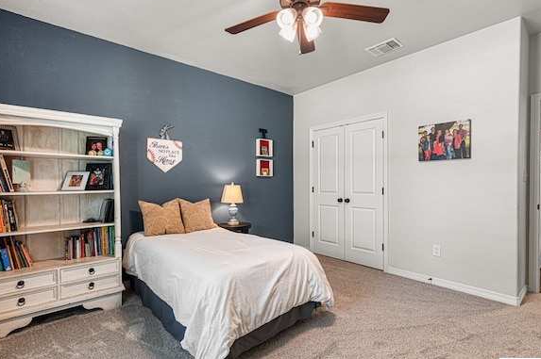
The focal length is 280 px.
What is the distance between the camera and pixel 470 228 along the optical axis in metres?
2.83

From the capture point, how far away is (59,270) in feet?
8.04

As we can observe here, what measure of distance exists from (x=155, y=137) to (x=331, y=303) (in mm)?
2666

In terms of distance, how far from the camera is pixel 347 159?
4.08m

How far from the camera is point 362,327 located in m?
2.22

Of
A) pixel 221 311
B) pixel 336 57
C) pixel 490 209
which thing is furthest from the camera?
pixel 336 57

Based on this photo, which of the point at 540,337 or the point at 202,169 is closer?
the point at 540,337

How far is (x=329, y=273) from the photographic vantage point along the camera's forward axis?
3.55 metres

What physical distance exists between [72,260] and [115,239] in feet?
1.27

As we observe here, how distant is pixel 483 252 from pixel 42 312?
13.2 feet

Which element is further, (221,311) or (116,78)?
(116,78)

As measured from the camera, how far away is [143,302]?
8.96 feet

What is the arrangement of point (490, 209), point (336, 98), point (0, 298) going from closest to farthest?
point (0, 298) → point (490, 209) → point (336, 98)

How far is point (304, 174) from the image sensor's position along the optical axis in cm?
474

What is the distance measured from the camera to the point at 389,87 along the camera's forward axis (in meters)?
3.54

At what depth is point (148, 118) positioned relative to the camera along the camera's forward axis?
339 centimetres

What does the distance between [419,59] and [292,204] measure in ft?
9.17

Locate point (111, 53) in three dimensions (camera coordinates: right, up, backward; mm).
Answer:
(-1685, 1345, -3134)

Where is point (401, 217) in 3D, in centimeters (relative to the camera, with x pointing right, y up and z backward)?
(161, -46, -341)

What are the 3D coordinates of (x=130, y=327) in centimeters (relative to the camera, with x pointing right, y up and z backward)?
(-113, -121, -233)

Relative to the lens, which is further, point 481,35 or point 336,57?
point 336,57

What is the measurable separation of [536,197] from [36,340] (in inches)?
183

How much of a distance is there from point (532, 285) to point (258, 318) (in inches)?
117
